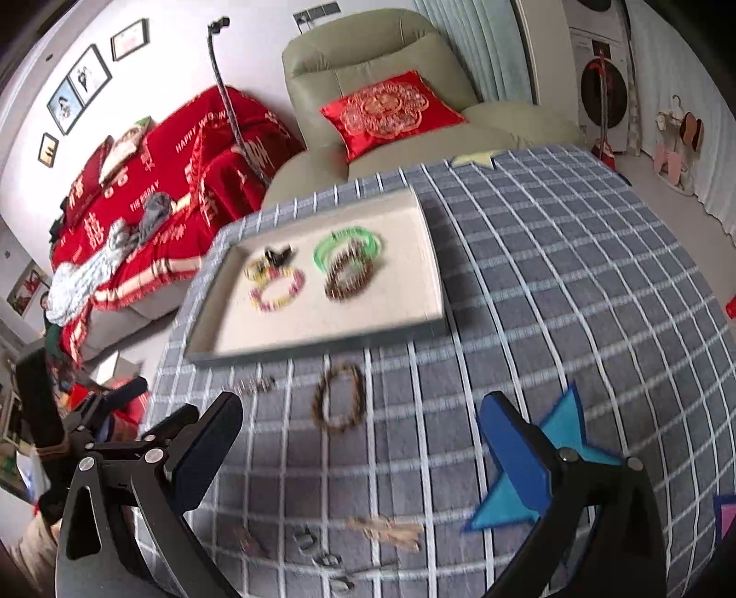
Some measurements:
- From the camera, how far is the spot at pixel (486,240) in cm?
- 28.3 cm
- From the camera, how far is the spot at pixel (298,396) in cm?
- 24.7 cm
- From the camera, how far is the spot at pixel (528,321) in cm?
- 21.4 cm
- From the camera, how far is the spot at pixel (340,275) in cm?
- 31.1 cm
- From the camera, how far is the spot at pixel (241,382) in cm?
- 27.8 cm
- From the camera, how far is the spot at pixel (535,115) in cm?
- 58.2 cm
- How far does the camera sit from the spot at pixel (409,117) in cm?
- 73.7 cm
